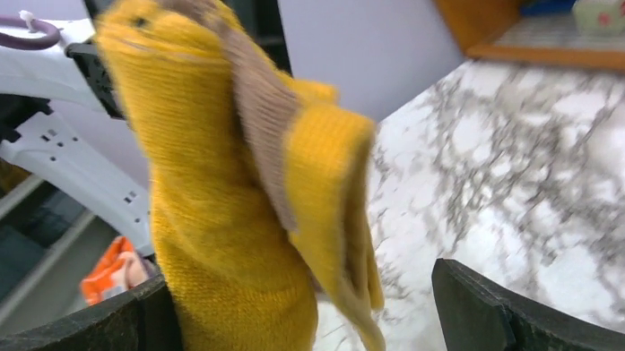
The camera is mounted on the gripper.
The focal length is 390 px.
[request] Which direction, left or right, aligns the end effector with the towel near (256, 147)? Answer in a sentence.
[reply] With respect to the fingers, the towel near (256, 147) is located on the left.
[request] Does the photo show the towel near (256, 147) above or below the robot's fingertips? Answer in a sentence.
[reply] The towel near (256, 147) appears above the robot's fingertips in the photo.
